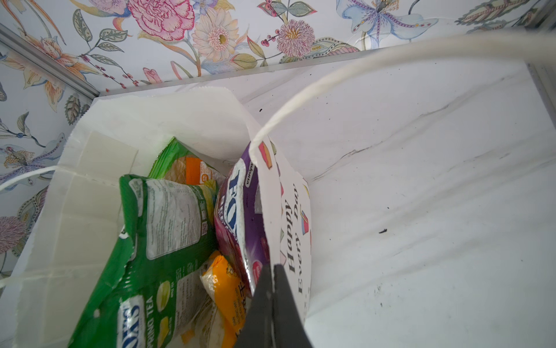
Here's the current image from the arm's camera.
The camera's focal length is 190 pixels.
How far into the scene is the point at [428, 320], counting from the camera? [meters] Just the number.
0.263
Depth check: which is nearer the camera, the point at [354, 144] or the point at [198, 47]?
point at [354, 144]
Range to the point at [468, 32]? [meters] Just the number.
0.408
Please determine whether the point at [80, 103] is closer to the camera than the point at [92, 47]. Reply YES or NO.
NO.
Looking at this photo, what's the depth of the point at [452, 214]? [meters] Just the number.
0.295
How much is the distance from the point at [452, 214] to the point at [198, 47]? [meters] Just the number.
0.619
